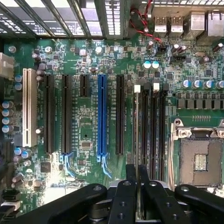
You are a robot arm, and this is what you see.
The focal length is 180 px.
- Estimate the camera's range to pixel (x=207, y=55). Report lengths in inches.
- ~8.2 inches.
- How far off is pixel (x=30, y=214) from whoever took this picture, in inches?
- ~3.0 inches.
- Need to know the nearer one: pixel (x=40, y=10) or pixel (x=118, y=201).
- Pixel (x=118, y=201).
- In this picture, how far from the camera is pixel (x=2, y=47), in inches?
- ~8.6 inches.
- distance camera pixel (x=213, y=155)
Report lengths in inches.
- ~8.2 inches.
